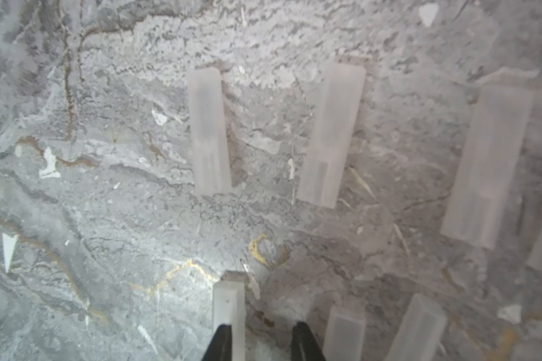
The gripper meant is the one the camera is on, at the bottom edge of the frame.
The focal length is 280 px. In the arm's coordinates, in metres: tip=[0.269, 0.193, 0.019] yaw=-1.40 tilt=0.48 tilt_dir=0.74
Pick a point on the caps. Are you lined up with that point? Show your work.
Caps: pixel (334, 134)
Where the gripper would land: (274, 322)
Offset right in the picture ≈ 0.021 m
Offset up in the picture ≈ 0.065 m
Picture right, in the arm's axes = (cos(yaw), sin(yaw)) = (cos(-1.40), sin(-1.40)) = (0.170, -0.985)
Picture up, in the arm's axes = (-sin(yaw), cos(yaw)) = (0.985, 0.170)
Move = offset right × picture right + offset up × picture up = 0.021 × (0.170, -0.985) + 0.065 × (0.985, 0.170) = (0.068, -0.010) m
Goal = tip + move = (0.269, 0.193) + (0.068, -0.010) = (0.337, 0.183) m
Length of the move = √(0.068² + (-0.010)²) = 0.069 m
Lined up (within 0.02 m)? 0.069 ≥ 0.02, so no
